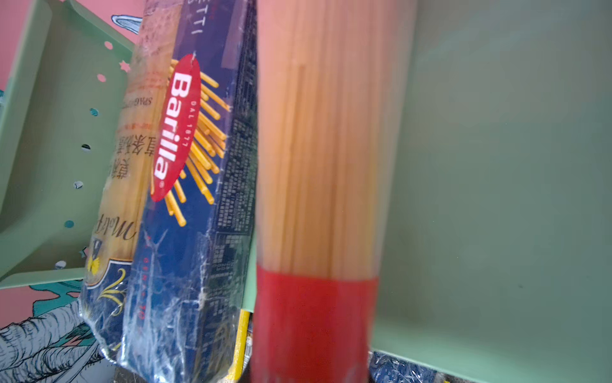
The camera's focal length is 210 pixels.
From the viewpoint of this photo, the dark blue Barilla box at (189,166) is 114 mm away.
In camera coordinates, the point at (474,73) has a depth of 84 mm.
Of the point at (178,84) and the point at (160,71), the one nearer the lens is the point at (178,84).
